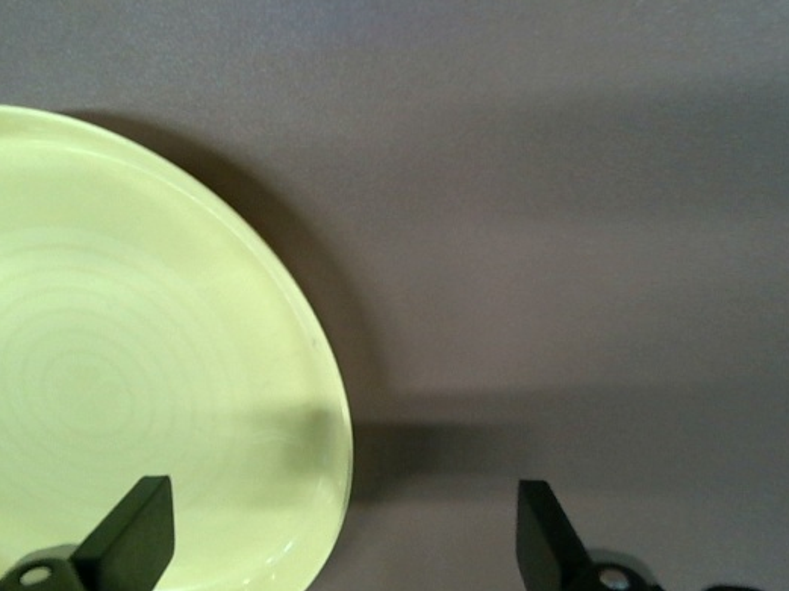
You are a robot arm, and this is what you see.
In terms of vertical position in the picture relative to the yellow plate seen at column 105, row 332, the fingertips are further down.
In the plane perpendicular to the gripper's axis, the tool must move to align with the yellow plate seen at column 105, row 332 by 7.6cm left and 4.2cm up.
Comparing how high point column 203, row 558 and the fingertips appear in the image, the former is lower.
